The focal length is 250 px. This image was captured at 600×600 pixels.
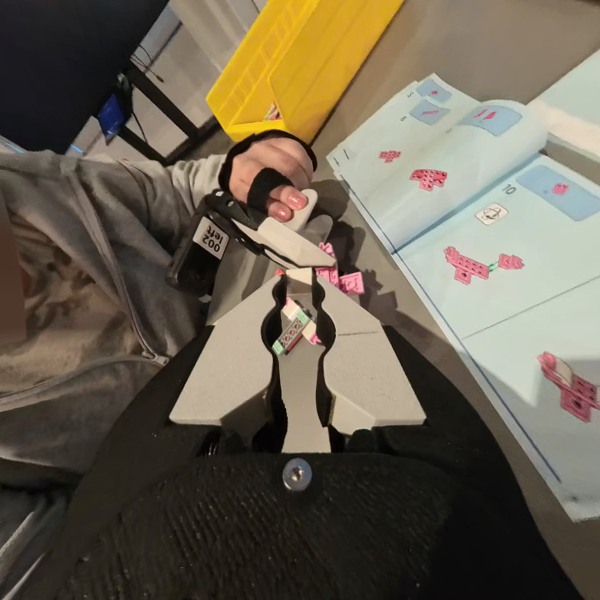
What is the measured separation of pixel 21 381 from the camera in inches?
10.43

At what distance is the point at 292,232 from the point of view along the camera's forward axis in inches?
7.27

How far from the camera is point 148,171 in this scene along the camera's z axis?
1.262 feet

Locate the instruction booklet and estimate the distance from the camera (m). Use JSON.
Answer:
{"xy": [487, 259], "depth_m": 0.185}

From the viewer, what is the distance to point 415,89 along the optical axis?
295mm

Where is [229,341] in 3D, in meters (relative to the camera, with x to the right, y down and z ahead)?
(-0.025, 0.014, 0.089)

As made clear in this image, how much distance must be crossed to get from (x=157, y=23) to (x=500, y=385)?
339.6 centimetres

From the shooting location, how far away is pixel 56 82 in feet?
4.021

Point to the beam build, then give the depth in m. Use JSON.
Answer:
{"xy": [293, 332], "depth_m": 0.255}

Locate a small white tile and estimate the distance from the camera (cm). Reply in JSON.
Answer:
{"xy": [300, 276], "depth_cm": 15.4}

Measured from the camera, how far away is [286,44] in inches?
18.49

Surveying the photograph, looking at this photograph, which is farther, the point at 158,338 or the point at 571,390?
the point at 158,338

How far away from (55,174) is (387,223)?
0.391 m

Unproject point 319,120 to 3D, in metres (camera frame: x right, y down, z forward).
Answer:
(0.028, -0.264, 0.370)

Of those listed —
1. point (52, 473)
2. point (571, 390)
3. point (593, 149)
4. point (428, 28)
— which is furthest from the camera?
point (428, 28)

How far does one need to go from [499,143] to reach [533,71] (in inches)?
4.36

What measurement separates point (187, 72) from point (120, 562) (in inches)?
134.71

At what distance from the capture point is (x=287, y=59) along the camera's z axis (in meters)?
0.301

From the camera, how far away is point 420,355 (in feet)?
0.270

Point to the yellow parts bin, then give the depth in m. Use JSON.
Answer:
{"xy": [292, 65], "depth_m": 0.308}

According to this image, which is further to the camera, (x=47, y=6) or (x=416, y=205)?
(x=47, y=6)
